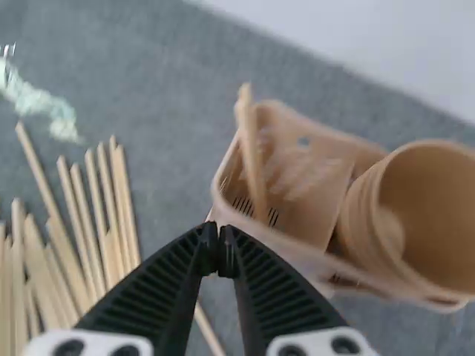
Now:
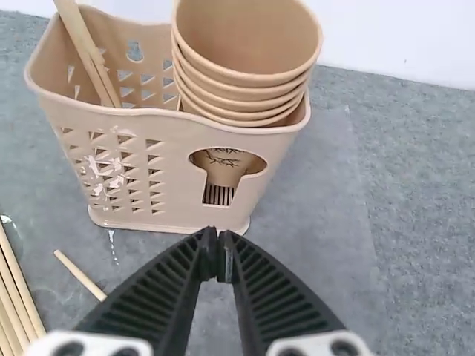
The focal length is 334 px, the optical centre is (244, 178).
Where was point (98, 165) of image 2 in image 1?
hidden
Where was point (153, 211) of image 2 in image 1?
hidden
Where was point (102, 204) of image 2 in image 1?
hidden
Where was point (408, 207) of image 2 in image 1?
out of view
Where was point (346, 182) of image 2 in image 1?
hidden
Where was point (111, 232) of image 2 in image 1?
hidden
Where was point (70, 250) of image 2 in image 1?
hidden
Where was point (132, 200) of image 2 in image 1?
hidden
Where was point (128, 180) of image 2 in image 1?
hidden
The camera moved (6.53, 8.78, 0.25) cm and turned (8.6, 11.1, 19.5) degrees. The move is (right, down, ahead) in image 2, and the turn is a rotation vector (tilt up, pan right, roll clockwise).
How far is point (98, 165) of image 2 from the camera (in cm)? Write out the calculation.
In image 1: hidden, so can't triangulate
Depth ≈ 21.4 cm
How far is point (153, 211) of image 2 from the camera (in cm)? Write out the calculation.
In image 1: hidden, so can't triangulate
Depth ≈ 27.7 cm
